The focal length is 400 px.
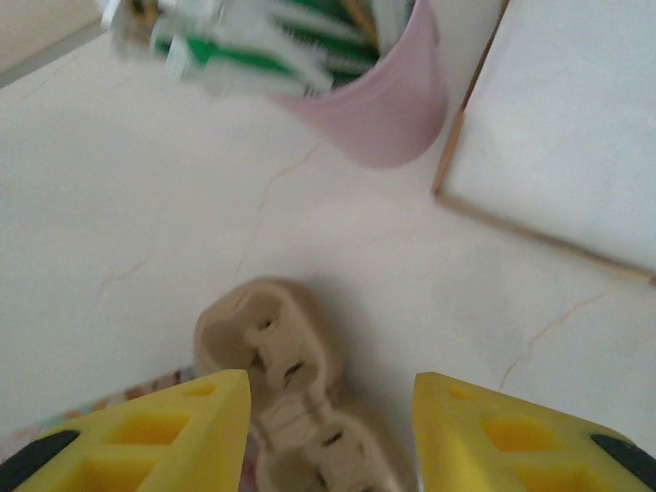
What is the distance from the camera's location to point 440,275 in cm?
33.1

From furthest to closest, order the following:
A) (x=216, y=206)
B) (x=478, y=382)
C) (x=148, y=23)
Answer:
1. (x=216, y=206)
2. (x=478, y=382)
3. (x=148, y=23)

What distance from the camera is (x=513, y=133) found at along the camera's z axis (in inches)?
11.25

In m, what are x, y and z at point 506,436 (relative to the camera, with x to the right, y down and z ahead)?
(0.032, 0.034, 0.072)

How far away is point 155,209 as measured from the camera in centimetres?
44.1

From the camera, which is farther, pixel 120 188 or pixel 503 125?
pixel 120 188

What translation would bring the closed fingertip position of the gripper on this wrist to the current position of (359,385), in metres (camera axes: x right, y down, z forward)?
(0.028, 0.089, 0.259)

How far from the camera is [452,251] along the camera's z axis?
0.329 meters

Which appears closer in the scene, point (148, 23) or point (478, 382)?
point (148, 23)

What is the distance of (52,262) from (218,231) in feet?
0.818

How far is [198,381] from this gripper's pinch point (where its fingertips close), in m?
0.030

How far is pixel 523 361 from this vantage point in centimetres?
30.7

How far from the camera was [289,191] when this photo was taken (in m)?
0.383

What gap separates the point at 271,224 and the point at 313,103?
19.3cm

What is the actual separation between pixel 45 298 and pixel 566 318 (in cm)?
56.7

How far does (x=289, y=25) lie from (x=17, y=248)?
52.2cm

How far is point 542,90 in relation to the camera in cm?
28.0

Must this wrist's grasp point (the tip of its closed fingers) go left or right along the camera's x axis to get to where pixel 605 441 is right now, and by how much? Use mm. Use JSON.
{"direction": "right", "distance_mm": 42}

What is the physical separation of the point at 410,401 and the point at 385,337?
0.056 metres

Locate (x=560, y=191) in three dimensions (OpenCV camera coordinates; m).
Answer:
(0.161, -0.038, 0.275)

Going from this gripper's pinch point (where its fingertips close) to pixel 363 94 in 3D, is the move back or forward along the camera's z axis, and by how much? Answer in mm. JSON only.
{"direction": "forward", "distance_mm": 115}

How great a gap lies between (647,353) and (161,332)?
431mm

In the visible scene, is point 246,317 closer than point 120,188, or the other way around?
point 246,317

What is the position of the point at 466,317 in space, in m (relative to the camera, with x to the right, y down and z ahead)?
(0.113, 0.057, 0.323)

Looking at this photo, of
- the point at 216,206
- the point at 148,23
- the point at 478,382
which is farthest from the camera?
the point at 216,206

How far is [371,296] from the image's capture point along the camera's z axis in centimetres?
35.1

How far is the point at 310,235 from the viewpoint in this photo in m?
0.374
